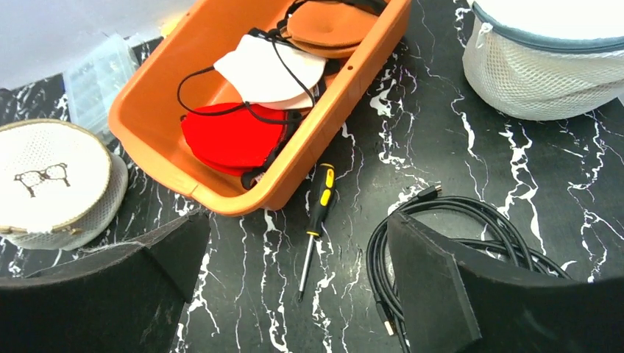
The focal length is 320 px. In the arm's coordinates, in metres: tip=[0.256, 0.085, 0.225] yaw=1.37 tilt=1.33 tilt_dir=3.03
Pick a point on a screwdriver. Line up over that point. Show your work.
Screwdriver: pixel (321, 190)
Spot straight below the gripper: (369, 277)
Error right in the image ≈ -0.044 m
Error up in the image ≈ 0.095 m
Image right, in the arm's axes = (cos(yaw), sin(yaw)) = (cos(1.37), sin(1.37)) = (0.199, 0.980)
Image up, in the arm's axes = (-sin(yaw), cos(yaw)) = (-0.980, 0.199)
Move = error right × image right + error up × image up = -0.044 × (0.199, 0.980) + 0.095 × (-0.980, 0.199) = (-0.102, -0.024) m
Goal = tip + move = (0.256, 0.085) + (-0.102, -0.024) = (0.154, 0.061) m
Distance to move = √((-0.102)² + (-0.024)²) = 0.105 m
Lined up to begin with (within 0.02 m)? 0.105 ≥ 0.02, so no
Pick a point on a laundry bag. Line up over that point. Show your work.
Laundry bag: pixel (63, 176)
Spot straight below the gripper: (369, 277)
Error right in the image ≈ -0.389 m
Error up in the image ≈ 0.140 m
Image right, in the arm's axes = (cos(yaw), sin(yaw)) = (cos(1.37), sin(1.37)) = (0.199, 0.980)
Image up, in the arm's axes = (-sin(yaw), cos(yaw)) = (-0.980, 0.199)
Move = error right × image right + error up × image up = -0.389 × (0.199, 0.980) + 0.140 × (-0.980, 0.199) = (-0.215, -0.353) m
Goal = tip + move = (0.256, 0.085) + (-0.215, -0.353) = (0.041, -0.268) m
Distance to move = √((-0.215)² + (-0.353)²) = 0.413 m
Lined up to begin with (within 0.02 m)? 0.413 ≥ 0.02, so no
